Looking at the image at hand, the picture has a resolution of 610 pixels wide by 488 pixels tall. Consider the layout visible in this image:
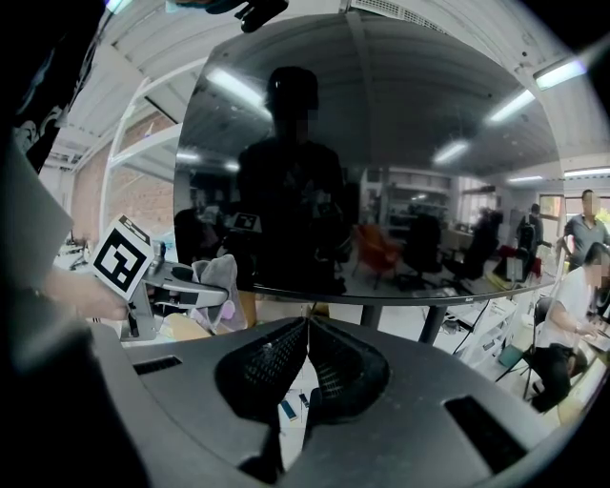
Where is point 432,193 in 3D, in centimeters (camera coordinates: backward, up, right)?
(-16.6, 7.6, 18.2)

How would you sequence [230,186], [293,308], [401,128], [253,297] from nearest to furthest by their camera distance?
[401,128] → [230,186] → [253,297] → [293,308]

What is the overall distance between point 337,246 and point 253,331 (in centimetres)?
16.1

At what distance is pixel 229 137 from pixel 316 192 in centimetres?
19.2

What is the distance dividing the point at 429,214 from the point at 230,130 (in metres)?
0.358

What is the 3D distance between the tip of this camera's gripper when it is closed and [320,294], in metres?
0.128

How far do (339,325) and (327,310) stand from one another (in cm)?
63.8

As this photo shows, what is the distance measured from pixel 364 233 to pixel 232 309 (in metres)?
0.240

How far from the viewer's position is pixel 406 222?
0.183m

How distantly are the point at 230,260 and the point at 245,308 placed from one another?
472 millimetres

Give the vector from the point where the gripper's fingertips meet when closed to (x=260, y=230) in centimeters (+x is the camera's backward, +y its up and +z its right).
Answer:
(-11.9, 7.8, -6.9)

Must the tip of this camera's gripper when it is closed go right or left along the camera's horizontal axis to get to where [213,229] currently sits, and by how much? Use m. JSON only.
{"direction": "left", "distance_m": 0.168}

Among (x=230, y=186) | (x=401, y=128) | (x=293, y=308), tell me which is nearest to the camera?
(x=401, y=128)

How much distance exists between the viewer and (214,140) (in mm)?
209

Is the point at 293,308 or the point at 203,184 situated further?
the point at 293,308

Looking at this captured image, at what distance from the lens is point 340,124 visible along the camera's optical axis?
17.2cm

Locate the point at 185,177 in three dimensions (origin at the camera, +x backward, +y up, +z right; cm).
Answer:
(-23.4, 14.3, -25.7)

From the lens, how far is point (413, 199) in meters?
0.174

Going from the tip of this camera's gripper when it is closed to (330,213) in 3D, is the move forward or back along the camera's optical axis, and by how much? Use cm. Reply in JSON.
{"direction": "forward", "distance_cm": 9.5}

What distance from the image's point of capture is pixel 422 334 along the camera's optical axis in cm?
33.5

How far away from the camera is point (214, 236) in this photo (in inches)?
9.62

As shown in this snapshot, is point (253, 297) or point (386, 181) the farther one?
point (253, 297)

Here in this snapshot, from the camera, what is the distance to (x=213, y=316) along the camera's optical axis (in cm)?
18.5

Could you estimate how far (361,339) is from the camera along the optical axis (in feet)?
0.226

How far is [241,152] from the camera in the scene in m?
0.206

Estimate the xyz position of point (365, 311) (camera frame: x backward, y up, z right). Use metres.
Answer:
(-0.332, -0.165, 0.145)
